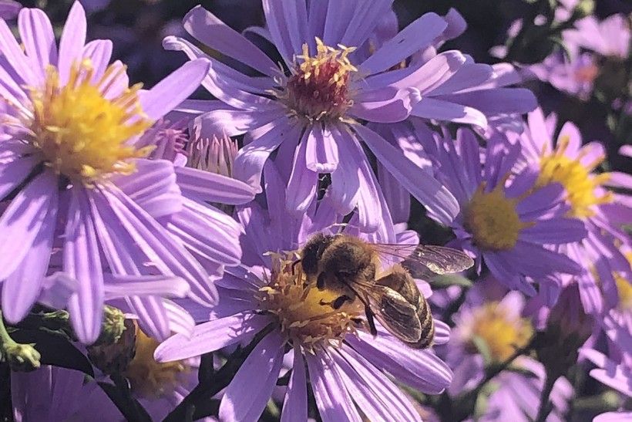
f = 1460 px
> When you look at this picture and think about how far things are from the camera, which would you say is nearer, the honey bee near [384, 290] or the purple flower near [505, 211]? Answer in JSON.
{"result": "honey bee"}
